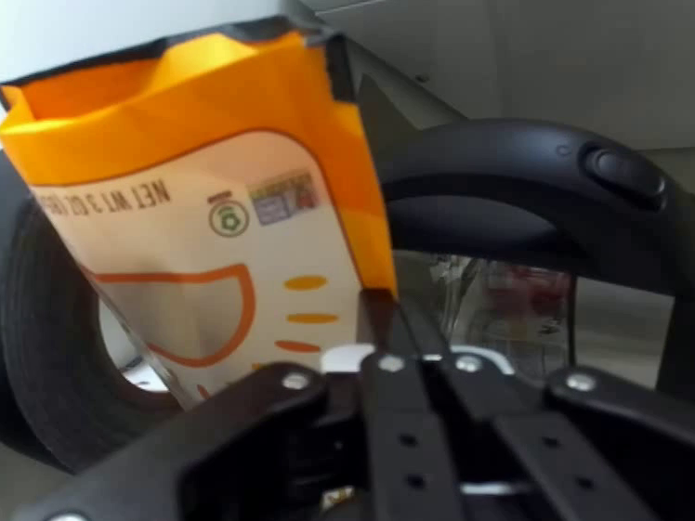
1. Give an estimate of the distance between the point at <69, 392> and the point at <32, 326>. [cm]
2.9 cm
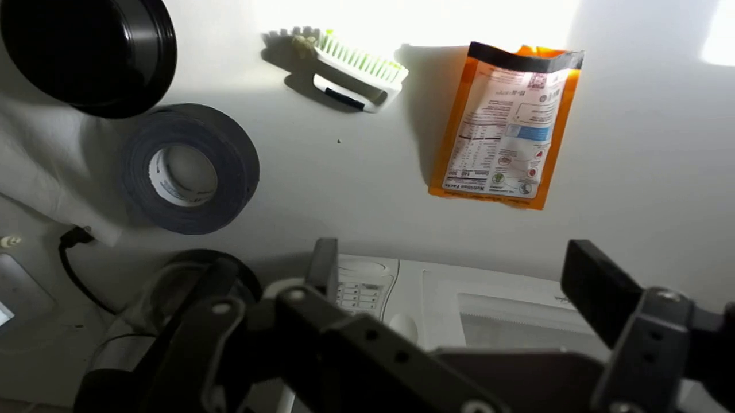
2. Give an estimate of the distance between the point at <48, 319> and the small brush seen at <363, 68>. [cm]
61.9 cm
